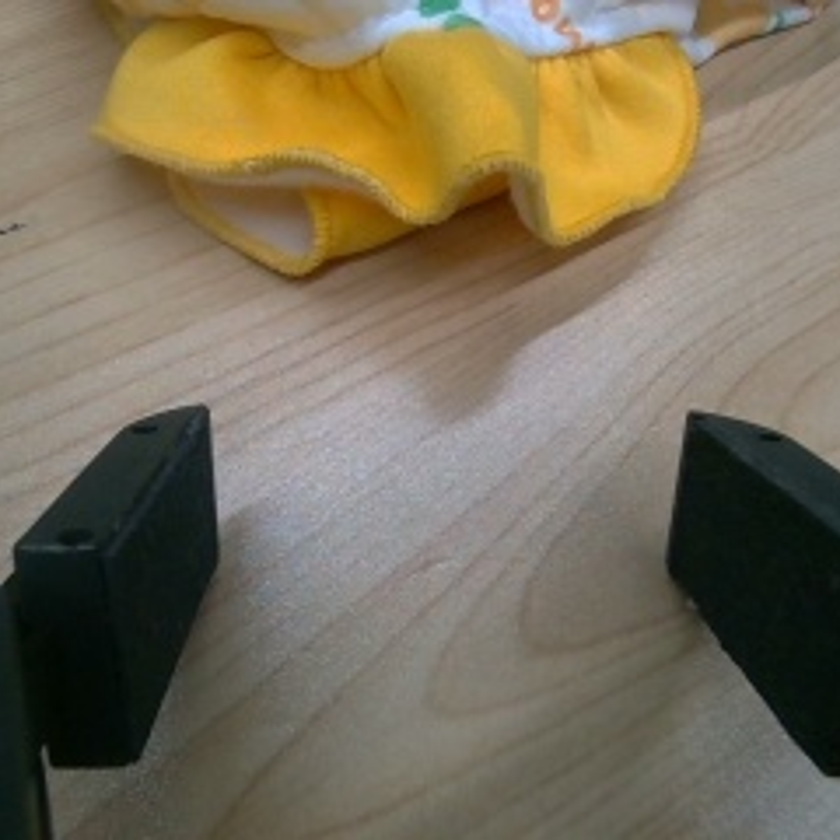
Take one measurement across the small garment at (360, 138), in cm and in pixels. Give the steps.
Real size ~ 10.3 cm
Endpoints: (103, 138), (694, 138)
Size in the image = 694 - 103 = 591 px
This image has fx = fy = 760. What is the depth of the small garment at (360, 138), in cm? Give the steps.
Depth = focal length * real size / size in the image = 760 * 10.3 / 591 = 13.2 cm
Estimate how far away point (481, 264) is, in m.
0.132
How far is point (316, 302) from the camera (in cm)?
12.7
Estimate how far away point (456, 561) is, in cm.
10.6
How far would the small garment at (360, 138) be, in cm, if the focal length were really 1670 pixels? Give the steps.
Depth = focal length * real size / size in the image = 1670 * 10.3 / 591 = 29.1 cm
